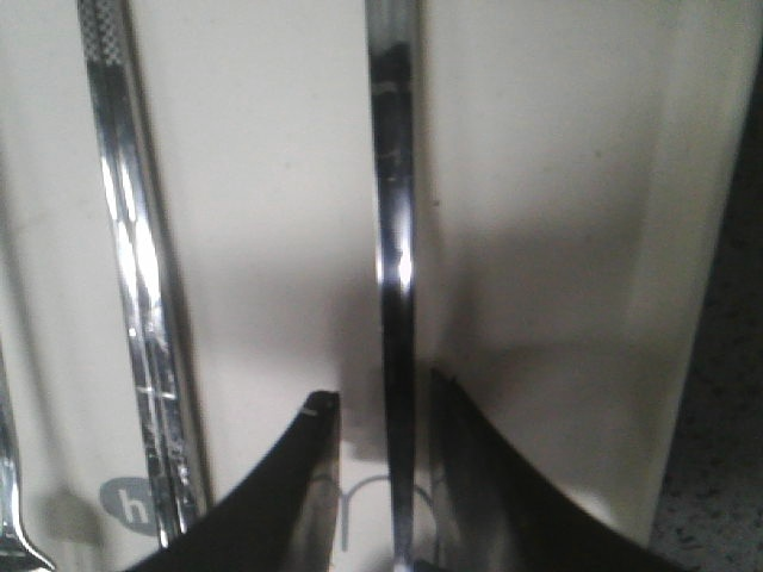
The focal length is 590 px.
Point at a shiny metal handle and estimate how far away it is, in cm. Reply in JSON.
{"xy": [168, 426], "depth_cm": 14.2}
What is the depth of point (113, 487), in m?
0.15
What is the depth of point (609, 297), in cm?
11.2
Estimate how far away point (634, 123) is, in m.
0.10
